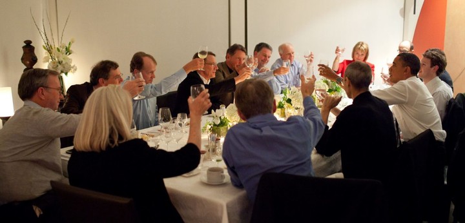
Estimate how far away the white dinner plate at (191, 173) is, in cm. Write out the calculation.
Endpoints: (183, 176), (200, 168)
Real span ≈ 10.5 cm
Span in the image = √((200 − 183)² + (176 − 168)²) = 19 px
Focal length ≈ 440 px
Distance = focal length × real span / span in the image = 440 × 10.5 / 19 = 243.2 cm
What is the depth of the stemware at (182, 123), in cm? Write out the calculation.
Endpoints: (180, 113), (185, 131)
Real span ≈ 14.2 cm
Span in the image = √((185 − 180)² + (131 − 113)²) = 19 px
Distance = focal length × real span / span in the image = 440 × 14.2 / 19 = 328.8 cm
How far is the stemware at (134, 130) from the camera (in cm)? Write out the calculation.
Endpoints: (133, 119), (135, 138)
Real span ≈ 11.4 cm
Span in the image = √((135 − 133)² + (138 − 119)²) = 19 px
Distance = focal length × real span / span in the image = 440 × 11.4 / 19 = 264.0 cm
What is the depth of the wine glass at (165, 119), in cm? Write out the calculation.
Endpoints: (164, 107), (165, 128)
Real span ≈ 15.0 cm
Span in the image = √((165 − 164)² + (128 − 107)²) = 21 px
Distance = focal length × real span / span in the image = 440 × 15.0 / 21 = 314.3 cm
